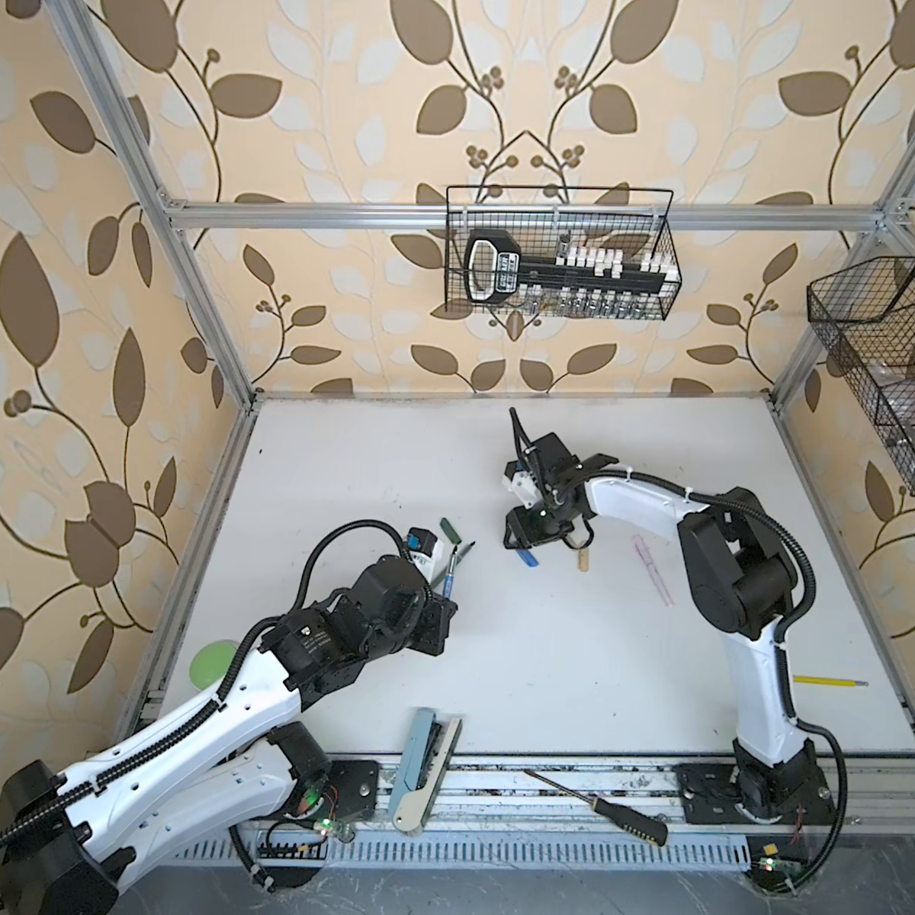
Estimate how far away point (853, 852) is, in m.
0.706
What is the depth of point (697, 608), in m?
0.606
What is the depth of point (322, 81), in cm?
80.1
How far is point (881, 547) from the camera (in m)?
0.960
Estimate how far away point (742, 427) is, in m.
1.185
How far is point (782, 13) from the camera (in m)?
0.735
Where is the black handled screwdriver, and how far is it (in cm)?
(653, 831), 70.2 cm
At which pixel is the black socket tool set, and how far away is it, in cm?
(496, 268), 84.8 cm
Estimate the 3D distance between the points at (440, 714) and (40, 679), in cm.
51.7
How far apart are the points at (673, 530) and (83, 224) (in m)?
0.878
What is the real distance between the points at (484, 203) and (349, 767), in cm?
87.9
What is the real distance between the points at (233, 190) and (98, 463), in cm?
48.4
